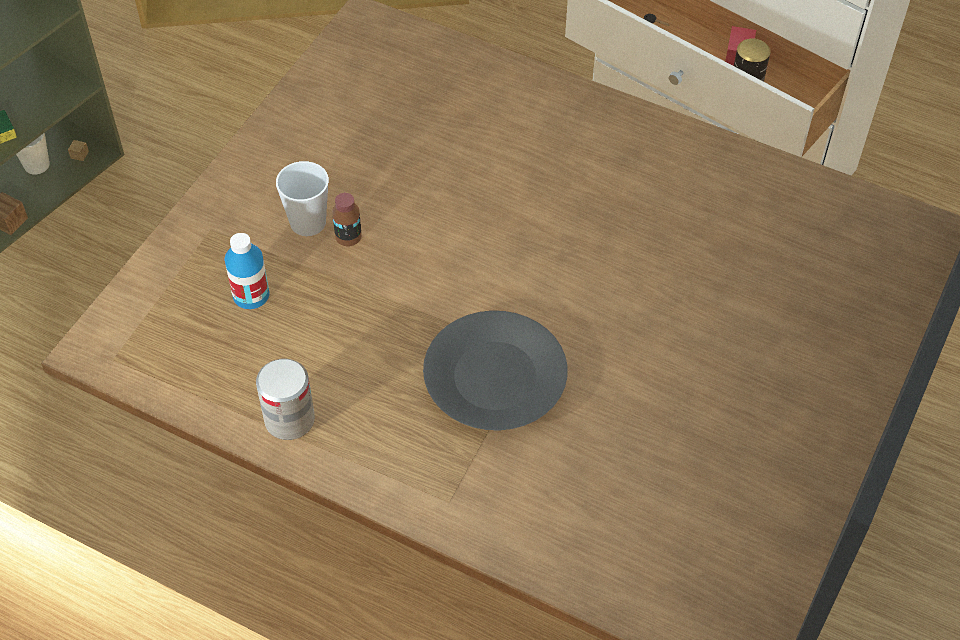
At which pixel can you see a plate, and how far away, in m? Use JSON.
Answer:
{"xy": [495, 370], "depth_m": 2.198}

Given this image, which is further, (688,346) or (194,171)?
(194,171)

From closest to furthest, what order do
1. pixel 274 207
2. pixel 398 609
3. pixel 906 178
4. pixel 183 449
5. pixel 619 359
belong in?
1. pixel 619 359
2. pixel 274 207
3. pixel 398 609
4. pixel 183 449
5. pixel 906 178

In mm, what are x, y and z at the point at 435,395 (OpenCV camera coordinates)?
(-66, 111, 2153)

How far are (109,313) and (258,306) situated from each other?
230 mm

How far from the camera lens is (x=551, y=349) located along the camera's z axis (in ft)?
7.24

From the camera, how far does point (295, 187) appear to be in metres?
2.34

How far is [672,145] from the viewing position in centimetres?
247.5

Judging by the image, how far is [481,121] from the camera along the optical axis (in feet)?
8.22

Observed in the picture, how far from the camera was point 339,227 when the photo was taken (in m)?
2.31

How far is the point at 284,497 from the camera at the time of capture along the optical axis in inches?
110.24

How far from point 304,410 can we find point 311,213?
367mm

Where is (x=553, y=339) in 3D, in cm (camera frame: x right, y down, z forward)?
(11.1, 3.0, 221.1)

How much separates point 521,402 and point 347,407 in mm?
258

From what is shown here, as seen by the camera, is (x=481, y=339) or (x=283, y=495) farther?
(x=283, y=495)

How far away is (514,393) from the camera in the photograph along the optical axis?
2.17 metres

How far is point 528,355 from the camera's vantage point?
7.264 ft

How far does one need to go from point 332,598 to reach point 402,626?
5.55 inches
